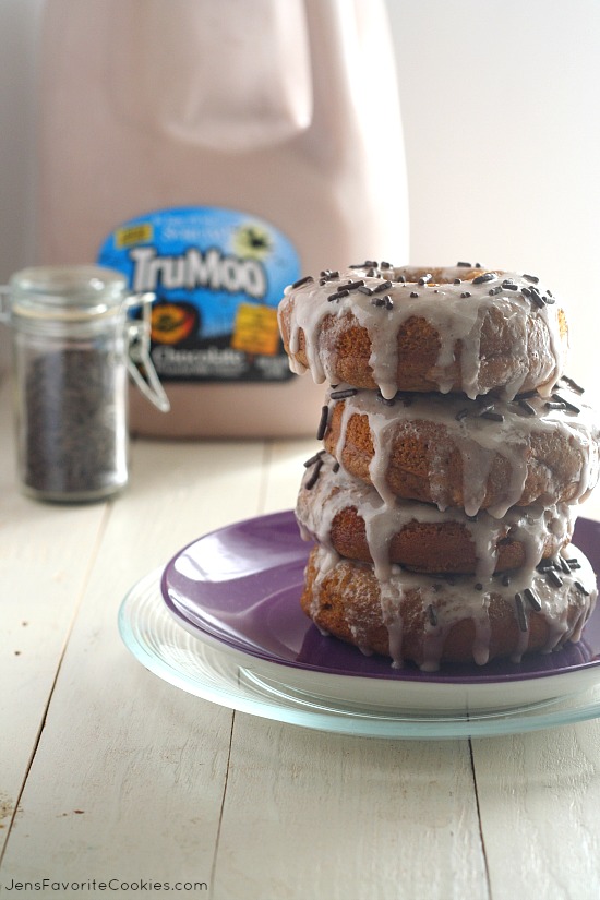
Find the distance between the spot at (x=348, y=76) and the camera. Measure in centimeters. Approximately 71cm.
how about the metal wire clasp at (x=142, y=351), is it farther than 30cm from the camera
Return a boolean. True
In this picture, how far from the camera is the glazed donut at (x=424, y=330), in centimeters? Approximately 49cm.
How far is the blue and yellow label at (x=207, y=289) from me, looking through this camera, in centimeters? Approximately 73cm.
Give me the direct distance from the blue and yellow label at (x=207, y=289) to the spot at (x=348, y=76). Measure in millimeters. Approximately 102mm.
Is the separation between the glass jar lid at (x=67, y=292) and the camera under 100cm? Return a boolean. True
